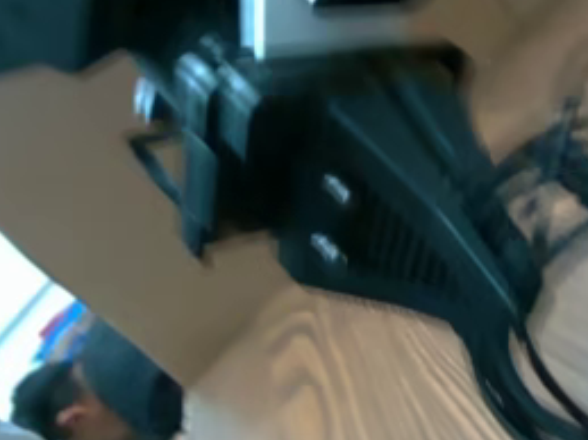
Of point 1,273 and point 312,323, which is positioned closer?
point 312,323

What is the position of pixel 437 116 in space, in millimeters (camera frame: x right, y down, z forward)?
(41, -29, 208)

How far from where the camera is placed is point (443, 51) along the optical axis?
0.248 metres

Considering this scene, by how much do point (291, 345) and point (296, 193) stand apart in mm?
576

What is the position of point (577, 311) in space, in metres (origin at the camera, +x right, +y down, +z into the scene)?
(0.165, 0.053, 0.413)

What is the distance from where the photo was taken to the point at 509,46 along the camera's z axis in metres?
0.933

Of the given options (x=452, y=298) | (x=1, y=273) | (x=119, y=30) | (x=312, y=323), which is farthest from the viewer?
(x=1, y=273)

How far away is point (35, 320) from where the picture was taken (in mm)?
2599

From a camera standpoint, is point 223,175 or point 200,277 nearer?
point 223,175

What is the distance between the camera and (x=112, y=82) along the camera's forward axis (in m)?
0.936

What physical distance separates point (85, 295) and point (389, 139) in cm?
82.4

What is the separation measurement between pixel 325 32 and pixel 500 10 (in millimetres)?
811

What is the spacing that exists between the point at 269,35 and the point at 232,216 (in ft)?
0.177

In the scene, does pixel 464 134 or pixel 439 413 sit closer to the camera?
pixel 464 134

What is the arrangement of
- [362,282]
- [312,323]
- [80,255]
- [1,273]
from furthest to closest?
1. [1,273]
2. [80,255]
3. [312,323]
4. [362,282]

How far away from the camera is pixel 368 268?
21.4cm

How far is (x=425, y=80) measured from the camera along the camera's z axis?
0.219m

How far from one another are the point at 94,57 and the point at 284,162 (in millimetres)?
111

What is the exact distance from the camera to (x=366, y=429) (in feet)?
1.679

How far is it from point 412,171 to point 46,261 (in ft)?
2.733

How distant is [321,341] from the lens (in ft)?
2.358

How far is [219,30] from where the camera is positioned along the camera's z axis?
25.7 cm

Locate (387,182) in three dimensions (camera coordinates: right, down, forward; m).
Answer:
(0.025, -0.010, 0.193)
